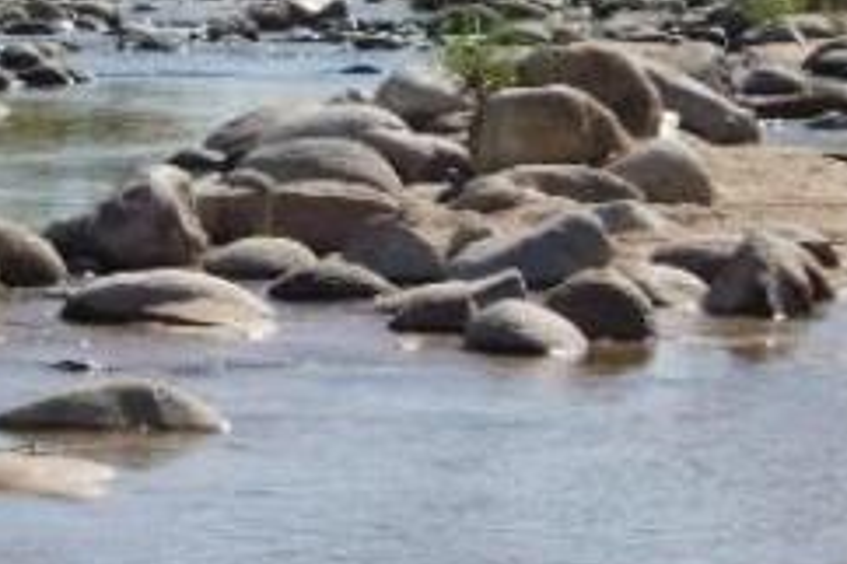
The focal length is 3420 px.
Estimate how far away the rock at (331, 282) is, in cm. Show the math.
Opposite edges: (267, 289), (394, 289)
True size ≈ 35.8 cm
Apparent size = 394 - 267 = 127 px
Distance from the camera = focal length × true size / apparent size = 3420 × 35.8 / 127 = 964.1 cm
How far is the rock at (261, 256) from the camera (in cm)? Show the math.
Opposite edges: (203, 258), (318, 258)
True size ≈ 33.7 cm
Apparent size = 318 - 203 = 115 px
Distance from the camera = focal length × true size / apparent size = 3420 × 33.7 / 115 = 1002.2 cm
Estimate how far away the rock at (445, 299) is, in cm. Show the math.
Opposite edges: (384, 314), (527, 291)
True size ≈ 37.8 cm
Apparent size = √((527 - 384)² + (314 - 291)²) = 145 px
Distance from the camera = focal length × true size / apparent size = 3420 × 37.8 / 145 = 891.6 cm
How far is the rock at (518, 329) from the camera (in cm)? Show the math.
Opposite edges: (463, 331), (586, 338)
True size ≈ 31.2 cm
Apparent size = √((586 - 463)² + (338 - 331)²) = 123 px
Distance from the camera = focal length × true size / apparent size = 3420 × 31.2 / 123 = 867.5 cm
